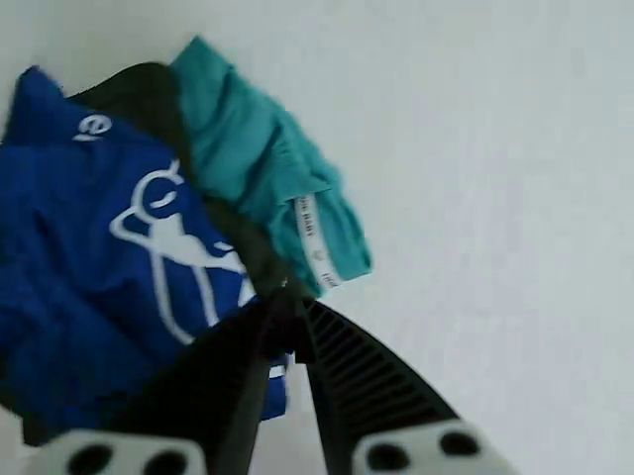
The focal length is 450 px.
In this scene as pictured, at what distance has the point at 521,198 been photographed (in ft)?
0.80

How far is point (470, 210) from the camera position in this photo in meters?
0.25

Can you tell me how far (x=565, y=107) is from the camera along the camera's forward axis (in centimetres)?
24.0

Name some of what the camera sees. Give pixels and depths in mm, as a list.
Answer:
- teal shirt (259, 168): 235 mm

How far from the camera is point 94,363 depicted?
0.20 m

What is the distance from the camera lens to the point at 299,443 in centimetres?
26.1

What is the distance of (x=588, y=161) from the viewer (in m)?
0.24

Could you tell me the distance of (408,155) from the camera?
0.805ft

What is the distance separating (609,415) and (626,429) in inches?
0.53

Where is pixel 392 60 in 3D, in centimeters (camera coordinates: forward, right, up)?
(24.1, 4.6, 9.1)

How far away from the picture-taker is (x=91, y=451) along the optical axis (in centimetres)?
7.2

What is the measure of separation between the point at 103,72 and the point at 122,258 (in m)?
0.11

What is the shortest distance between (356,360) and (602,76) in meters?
0.23

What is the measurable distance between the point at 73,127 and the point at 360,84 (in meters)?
0.15

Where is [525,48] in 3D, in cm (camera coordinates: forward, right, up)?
(23.8, 11.5, 9.6)
